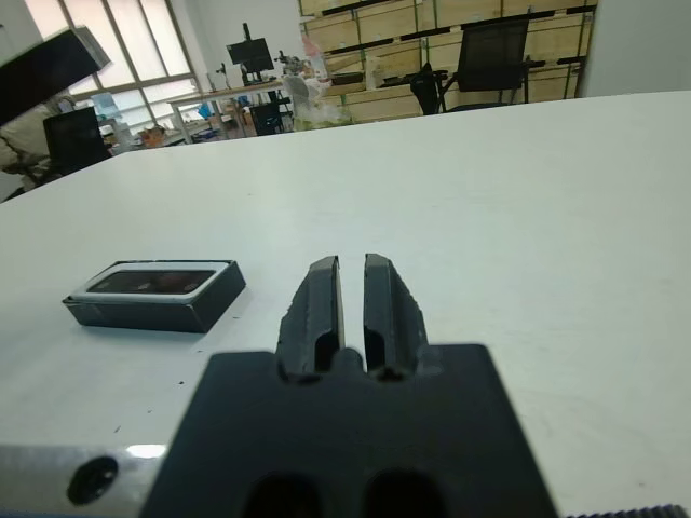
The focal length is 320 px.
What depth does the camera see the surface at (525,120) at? Approximately 0.51 m
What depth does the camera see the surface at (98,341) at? Approximately 0.20 m
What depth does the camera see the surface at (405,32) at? Approximately 2.54 m
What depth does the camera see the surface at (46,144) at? Approximately 1.87 m
